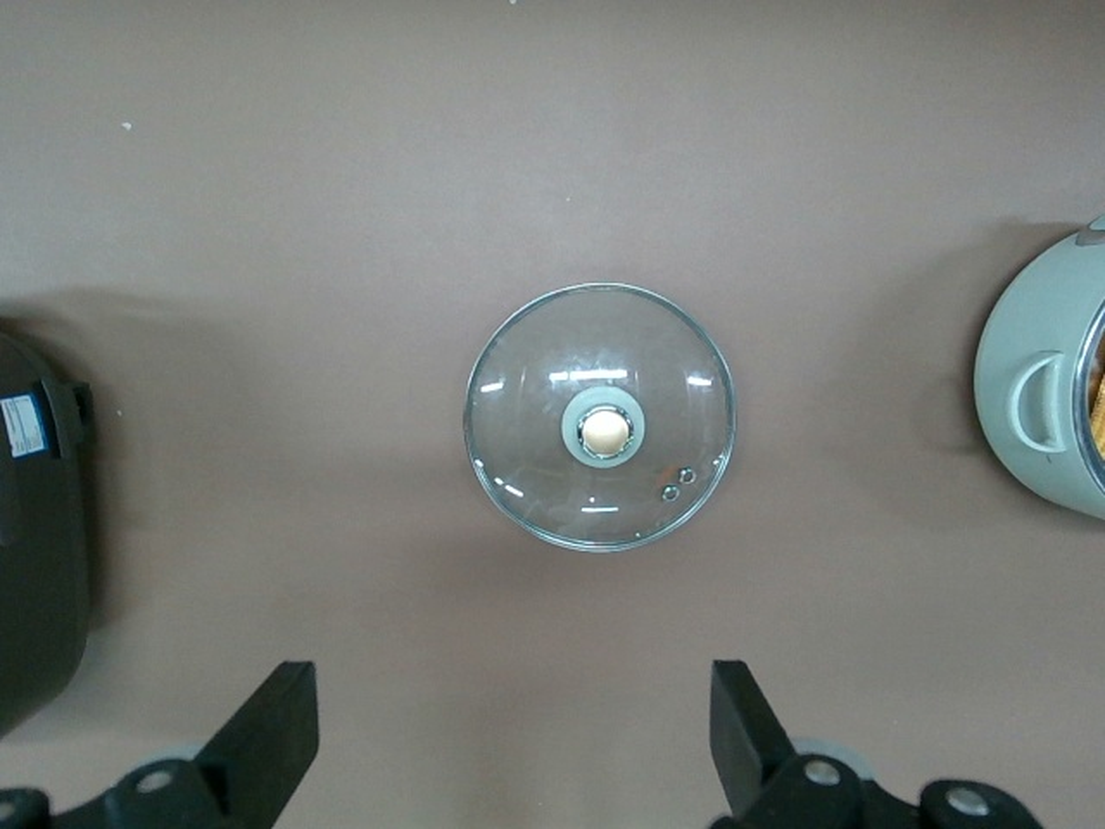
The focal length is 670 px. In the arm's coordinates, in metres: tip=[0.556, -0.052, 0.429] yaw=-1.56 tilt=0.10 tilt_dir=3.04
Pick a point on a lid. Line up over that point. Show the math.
Lid: at (599, 410)
Going straight down, the gripper lands at: (551, 402)
Gap right in the picture ≈ 0.040 m
Gap up in the picture ≈ -0.001 m
Picture right, in the arm's axes = (cos(yaw), sin(yaw)) = (cos(-1.56), sin(-1.56)) = (0.011, -1.000)
Picture up, in the arm's axes = (-sin(yaw), cos(yaw)) = (1.000, 0.011)
Move = gap right × picture right + gap up × picture up = 0.040 × (0.011, -1.000) + (-0.001) × (1.000, 0.011) = (-0.001, -0.040) m
Goal = tip + move = (0.556, -0.052) + (-0.001, -0.040) = (0.555, -0.092) m
Distance to move = √((-0.001)² + (-0.040)²) = 0.040 m
Lined up before the move (within 0.02 m)? 0.040 ≥ 0.02, so no
